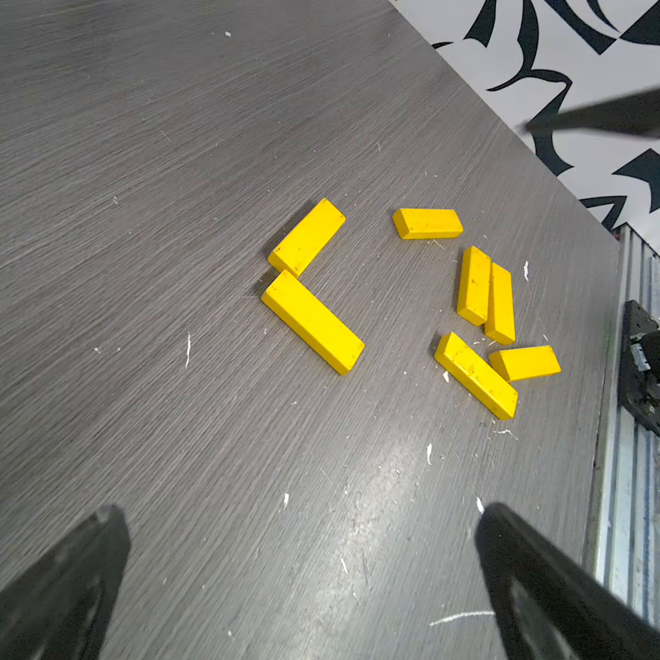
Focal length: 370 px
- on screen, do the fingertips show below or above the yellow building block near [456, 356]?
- Below.
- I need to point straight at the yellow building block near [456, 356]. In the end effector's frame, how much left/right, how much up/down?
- Right by 15.2 cm, down by 9.7 cm.
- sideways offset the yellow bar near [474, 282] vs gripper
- Right by 19.7 cm.
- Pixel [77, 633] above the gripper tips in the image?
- No.
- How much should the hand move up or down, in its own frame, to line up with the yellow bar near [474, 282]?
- Down by 6.1 cm.
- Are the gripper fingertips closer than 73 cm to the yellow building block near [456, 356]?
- Yes.
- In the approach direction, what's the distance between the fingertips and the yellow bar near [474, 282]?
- 31.3 cm.
